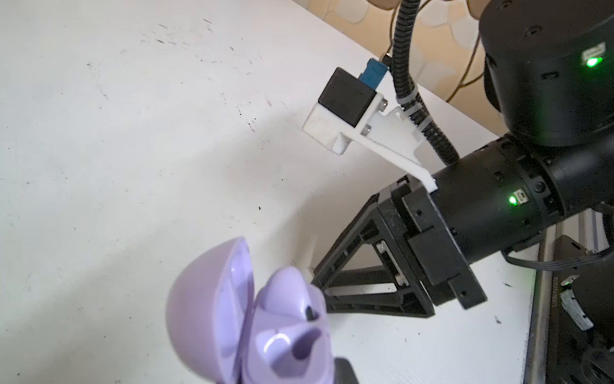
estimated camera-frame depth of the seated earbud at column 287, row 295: 9.5 cm
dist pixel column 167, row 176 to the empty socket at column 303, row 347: 24.4 cm
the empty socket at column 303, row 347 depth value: 8.7 cm
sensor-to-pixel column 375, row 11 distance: 64.5 cm
